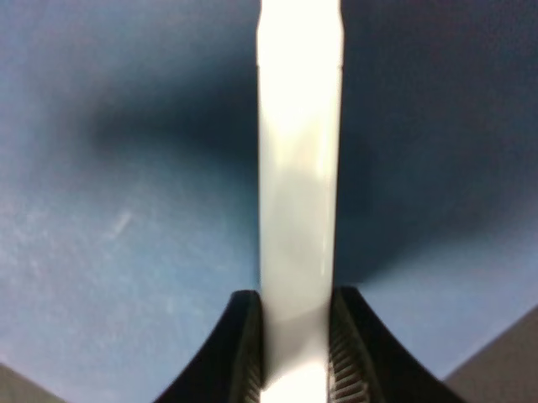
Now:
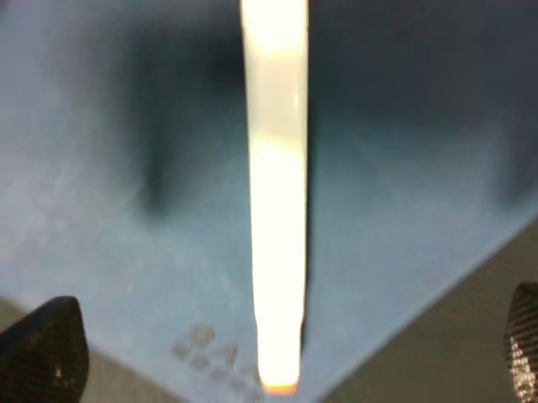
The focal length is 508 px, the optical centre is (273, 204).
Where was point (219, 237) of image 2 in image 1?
[208, 284]
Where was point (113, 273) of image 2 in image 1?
[85, 324]
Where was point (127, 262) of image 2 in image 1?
[101, 312]
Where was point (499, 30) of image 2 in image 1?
out of view
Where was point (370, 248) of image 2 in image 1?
[383, 298]
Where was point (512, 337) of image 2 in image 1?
on the gripper
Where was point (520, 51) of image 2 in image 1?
out of view
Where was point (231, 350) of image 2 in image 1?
out of view
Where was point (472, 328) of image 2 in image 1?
on the gripper
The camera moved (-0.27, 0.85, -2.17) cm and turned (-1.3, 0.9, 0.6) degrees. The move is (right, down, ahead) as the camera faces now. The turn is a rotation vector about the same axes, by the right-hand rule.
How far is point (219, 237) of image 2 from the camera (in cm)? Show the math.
Same point in image 1: (208, 284)
Lens distortion: small
Without the rotation = (208, 284) rotated by (1.3, -0.9, -0.6) degrees = (201, 273)
Shift in y = 273 - 237 = 36 px
Pixels from centre = 273 - 204 = 69 px
Depth = (focal length · move down - pixels from centre · move ahead) / shift = (508 · 0.85 - 69 · (-2.17)) / 36 = (431.8 - (-149.73)) / 36 = 581.53 / 36 = 16.2 cm
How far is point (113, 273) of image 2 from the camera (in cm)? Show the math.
Same point in image 1: (85, 324)
Lens distortion: small
Without the rotation = (85, 324) rotated by (1.3, -0.9, -0.6) degrees = (78, 315)
Shift in y = 315 - 273 = 42 px
Pixels from centre = 315 - 204 = 111 px
Depth = (focal length · move down - pixels from centre · move ahead) / shift = (508 · 0.85 - 111 · (-2.17)) / 42 = (431.8 - (-240.87)) / 42 = 672.67 / 42 = 16.0 cm
